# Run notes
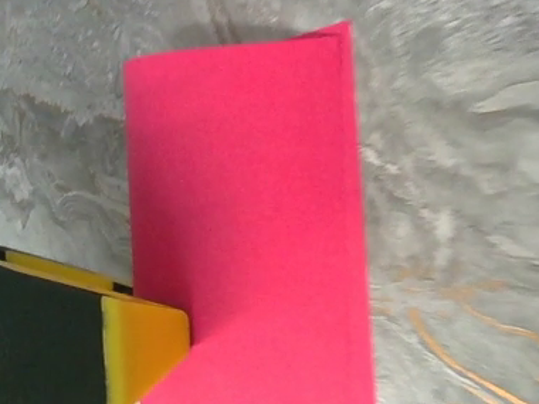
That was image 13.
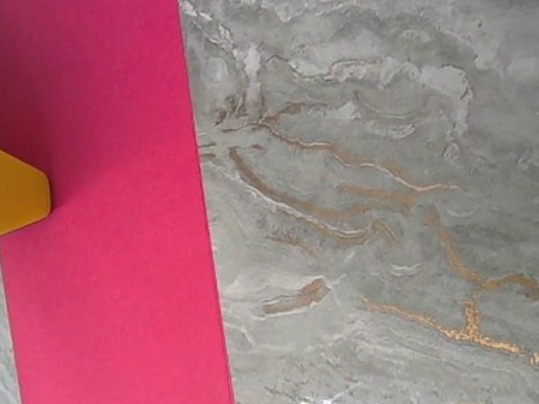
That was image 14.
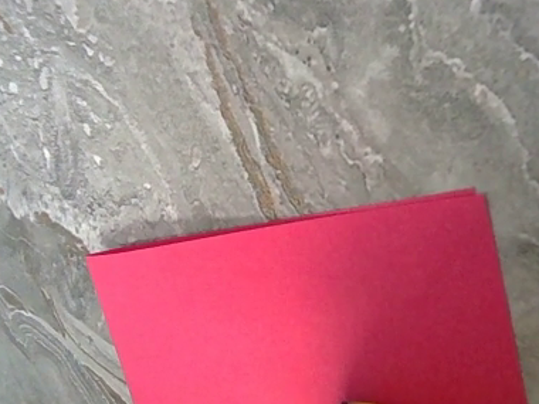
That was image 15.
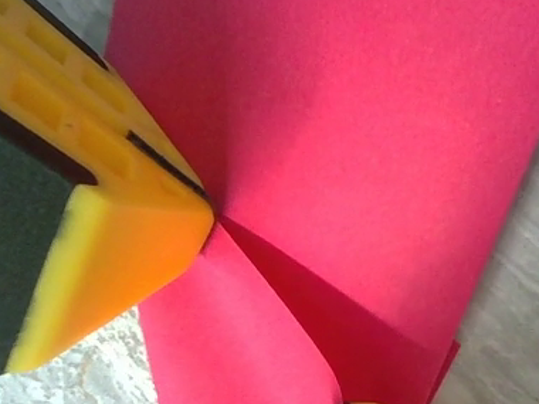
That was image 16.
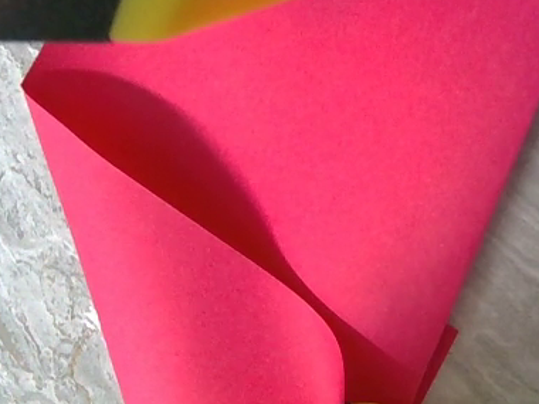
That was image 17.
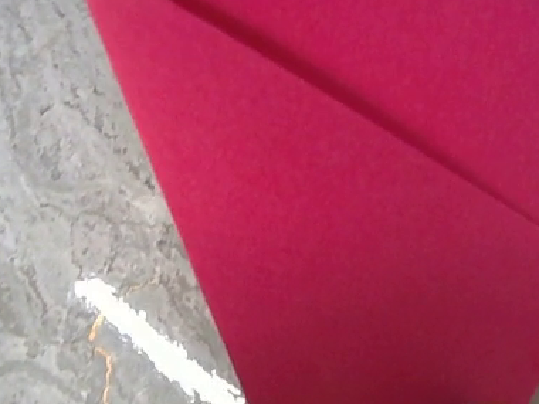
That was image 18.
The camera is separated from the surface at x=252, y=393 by 10.6 cm.
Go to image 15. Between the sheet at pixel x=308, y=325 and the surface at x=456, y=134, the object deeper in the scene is the sheet at pixel x=308, y=325.
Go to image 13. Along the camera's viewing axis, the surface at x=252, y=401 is 18.7 cm out.
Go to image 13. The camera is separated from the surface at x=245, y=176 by 19.1 cm.
